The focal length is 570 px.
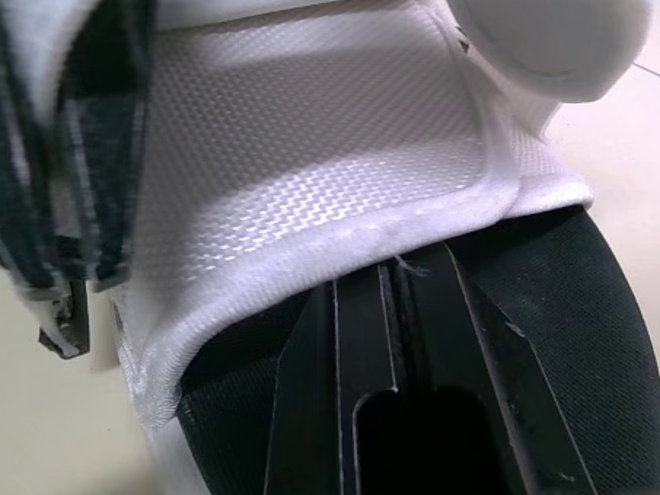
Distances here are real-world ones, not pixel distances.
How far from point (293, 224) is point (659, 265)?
0.090m

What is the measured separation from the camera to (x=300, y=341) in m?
0.067

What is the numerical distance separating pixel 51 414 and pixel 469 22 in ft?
0.328

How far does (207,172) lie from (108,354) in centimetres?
4.3

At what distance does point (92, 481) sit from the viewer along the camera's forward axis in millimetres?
86

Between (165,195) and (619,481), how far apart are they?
82 mm

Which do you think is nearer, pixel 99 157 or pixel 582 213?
pixel 99 157

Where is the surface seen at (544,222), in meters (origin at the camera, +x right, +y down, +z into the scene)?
(0.042, -0.005, 0.110)

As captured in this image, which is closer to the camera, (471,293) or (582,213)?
(471,293)

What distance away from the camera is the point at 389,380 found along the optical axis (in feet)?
0.203

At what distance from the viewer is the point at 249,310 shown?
0.080m

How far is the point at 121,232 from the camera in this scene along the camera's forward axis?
64 mm

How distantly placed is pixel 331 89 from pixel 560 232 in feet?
0.170

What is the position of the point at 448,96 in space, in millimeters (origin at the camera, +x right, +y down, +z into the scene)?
(21, -26, 98)

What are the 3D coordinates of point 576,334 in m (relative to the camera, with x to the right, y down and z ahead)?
(0.040, 0.014, 0.093)

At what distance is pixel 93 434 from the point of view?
91 mm

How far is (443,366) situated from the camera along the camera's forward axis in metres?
0.061

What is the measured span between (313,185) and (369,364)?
3.4 cm

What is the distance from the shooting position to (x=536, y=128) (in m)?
0.108

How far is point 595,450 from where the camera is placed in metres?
0.090
